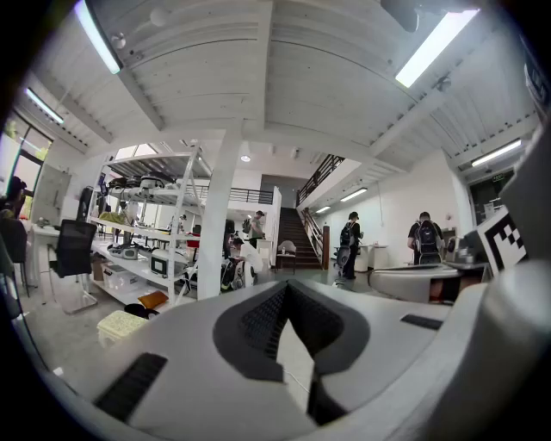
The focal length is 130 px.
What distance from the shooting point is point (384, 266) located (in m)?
2.404

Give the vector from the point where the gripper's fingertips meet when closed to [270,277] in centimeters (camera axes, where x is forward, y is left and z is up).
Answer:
(221.5, 24.4, -110.1)

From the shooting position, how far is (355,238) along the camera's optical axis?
2559 millimetres

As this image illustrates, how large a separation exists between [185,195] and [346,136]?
2.322m

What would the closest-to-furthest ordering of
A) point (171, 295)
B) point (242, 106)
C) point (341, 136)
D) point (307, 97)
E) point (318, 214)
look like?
point (171, 295) < point (307, 97) < point (242, 106) < point (341, 136) < point (318, 214)

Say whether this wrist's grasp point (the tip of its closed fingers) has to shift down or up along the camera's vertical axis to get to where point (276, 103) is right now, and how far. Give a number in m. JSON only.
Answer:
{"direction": "up", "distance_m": 1.473}

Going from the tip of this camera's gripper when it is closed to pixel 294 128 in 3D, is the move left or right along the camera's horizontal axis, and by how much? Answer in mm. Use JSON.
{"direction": "right", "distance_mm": 150}

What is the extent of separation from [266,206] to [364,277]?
523.4 centimetres

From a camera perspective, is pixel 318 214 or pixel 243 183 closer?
pixel 318 214

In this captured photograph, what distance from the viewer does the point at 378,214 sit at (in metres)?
2.951

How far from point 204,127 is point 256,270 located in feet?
7.695

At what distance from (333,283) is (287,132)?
258.8 centimetres

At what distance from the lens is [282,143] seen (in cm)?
177.8

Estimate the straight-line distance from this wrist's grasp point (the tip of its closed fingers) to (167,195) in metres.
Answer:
1.474

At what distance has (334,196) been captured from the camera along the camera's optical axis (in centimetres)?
432.3

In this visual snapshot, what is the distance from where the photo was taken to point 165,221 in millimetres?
4814

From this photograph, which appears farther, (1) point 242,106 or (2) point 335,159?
(2) point 335,159

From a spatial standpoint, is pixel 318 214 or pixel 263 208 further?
pixel 263 208

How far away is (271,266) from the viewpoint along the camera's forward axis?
3.062 m

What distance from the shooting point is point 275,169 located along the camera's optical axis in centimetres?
682.5

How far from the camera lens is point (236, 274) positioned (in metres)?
1.607

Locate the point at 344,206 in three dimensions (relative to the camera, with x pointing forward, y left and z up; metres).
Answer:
(4.439, -2.231, 0.395)

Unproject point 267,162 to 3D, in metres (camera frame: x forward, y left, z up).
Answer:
(6.763, 0.869, 3.011)

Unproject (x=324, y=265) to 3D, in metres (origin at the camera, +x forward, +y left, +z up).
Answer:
(3.284, -1.100, -1.308)

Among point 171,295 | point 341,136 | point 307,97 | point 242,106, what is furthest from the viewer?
point 341,136

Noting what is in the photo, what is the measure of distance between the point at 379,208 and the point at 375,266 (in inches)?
57.52

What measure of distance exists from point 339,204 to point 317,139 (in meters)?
3.558
